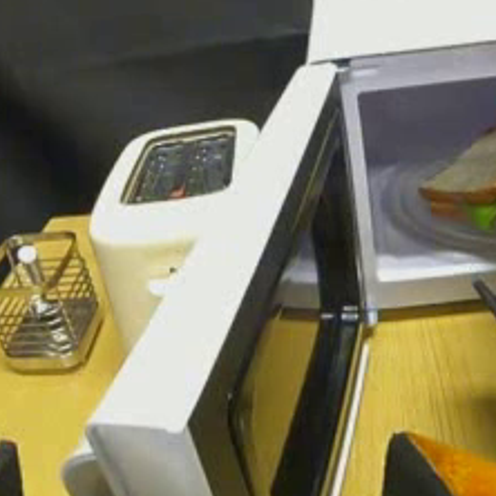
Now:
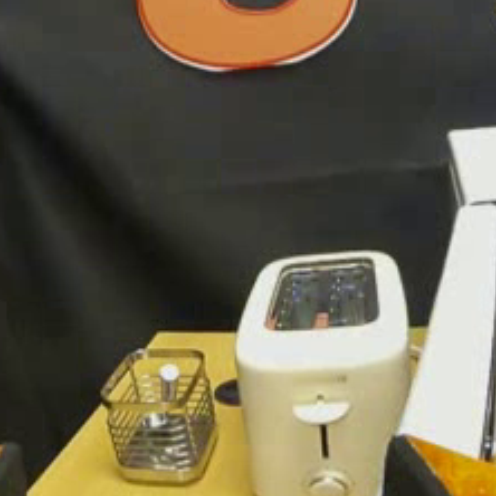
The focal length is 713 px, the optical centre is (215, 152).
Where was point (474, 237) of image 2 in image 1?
[305, 97]
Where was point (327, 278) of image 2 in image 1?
[191, 149]
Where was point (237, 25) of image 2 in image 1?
out of view
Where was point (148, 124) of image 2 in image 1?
[21, 15]
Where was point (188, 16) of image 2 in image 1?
out of view
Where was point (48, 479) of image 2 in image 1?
out of view
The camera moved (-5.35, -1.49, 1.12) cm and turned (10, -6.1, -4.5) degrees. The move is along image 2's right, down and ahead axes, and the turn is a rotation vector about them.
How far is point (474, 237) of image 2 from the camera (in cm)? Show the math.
Match in image 1: (305, 97)
Lens distortion: too large to triangulate
Estimated depth ≈ 38.4 cm
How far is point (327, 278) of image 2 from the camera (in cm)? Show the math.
Match in image 1: (191, 149)
Lens distortion: too large to triangulate
Estimated depth ≈ 54.9 cm
